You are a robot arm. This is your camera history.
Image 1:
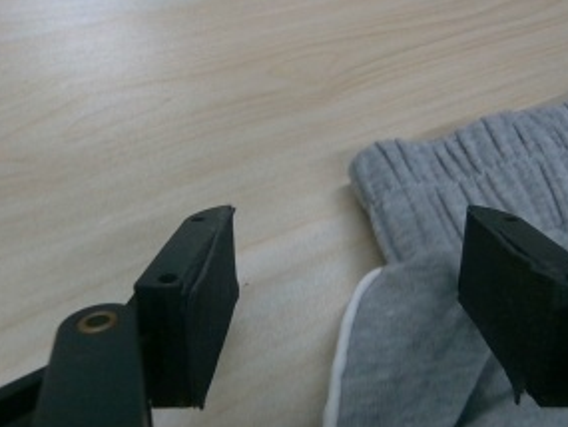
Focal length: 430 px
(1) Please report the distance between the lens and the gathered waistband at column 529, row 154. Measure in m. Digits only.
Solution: 0.154
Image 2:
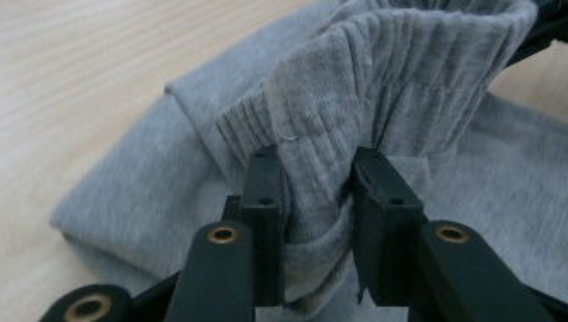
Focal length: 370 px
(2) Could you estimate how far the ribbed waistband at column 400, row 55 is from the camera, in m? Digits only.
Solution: 0.104
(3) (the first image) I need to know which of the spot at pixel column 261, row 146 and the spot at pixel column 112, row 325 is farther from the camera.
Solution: spot at pixel column 261, row 146
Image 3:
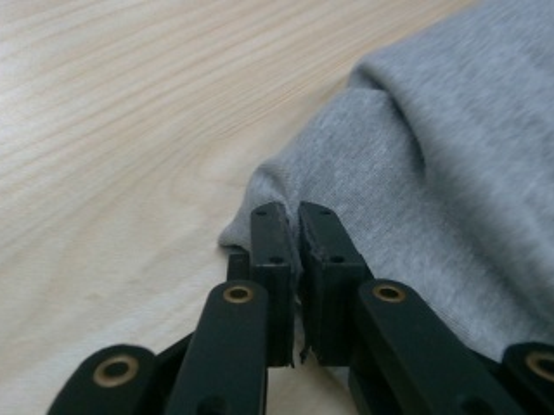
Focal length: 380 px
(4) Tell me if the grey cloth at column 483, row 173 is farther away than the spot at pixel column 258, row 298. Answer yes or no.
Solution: Yes.
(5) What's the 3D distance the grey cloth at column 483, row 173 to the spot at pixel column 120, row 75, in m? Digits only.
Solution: 0.156
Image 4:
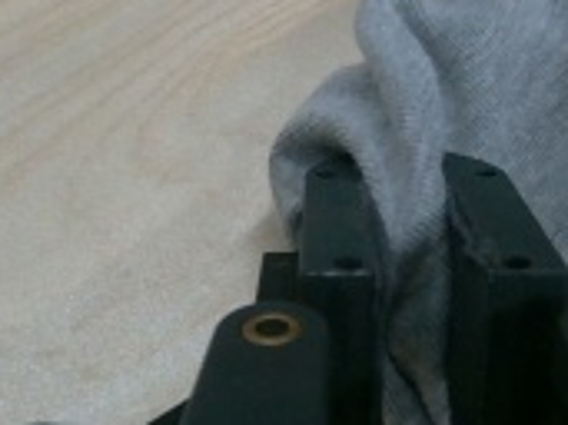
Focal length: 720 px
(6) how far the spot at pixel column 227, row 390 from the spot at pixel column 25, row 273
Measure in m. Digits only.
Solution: 0.067
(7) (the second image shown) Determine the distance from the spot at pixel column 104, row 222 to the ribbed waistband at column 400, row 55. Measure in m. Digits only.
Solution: 0.098
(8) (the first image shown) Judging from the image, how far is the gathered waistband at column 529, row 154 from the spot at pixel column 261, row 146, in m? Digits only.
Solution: 0.099
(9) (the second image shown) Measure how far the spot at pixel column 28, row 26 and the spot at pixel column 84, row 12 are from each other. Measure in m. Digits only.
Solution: 0.033
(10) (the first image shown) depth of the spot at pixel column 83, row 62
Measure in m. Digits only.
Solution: 0.164
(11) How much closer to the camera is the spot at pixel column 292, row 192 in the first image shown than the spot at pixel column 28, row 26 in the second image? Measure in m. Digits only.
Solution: 0.068
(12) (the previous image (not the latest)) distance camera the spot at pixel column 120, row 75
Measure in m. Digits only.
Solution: 0.163
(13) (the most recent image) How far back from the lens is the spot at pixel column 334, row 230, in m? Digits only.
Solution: 0.085
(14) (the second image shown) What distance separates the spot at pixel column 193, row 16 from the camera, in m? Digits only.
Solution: 0.252
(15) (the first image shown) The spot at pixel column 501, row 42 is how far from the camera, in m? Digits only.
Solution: 0.191
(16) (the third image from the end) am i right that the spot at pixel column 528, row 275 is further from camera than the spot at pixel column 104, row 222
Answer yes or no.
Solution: Yes.
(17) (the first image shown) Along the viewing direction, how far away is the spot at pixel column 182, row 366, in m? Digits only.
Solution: 0.071
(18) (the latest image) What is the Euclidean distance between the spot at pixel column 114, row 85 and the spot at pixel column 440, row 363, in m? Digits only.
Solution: 0.080
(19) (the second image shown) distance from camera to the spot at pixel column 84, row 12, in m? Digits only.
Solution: 0.230
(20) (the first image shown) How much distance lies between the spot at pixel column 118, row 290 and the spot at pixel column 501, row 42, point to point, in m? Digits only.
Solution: 0.189
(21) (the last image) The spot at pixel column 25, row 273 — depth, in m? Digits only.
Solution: 0.119
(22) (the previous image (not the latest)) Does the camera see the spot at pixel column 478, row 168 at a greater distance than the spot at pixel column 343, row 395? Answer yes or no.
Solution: Yes.
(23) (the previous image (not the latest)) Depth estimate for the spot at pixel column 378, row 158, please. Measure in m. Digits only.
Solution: 0.143
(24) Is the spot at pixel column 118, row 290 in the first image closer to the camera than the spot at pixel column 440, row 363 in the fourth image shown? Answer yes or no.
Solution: No.
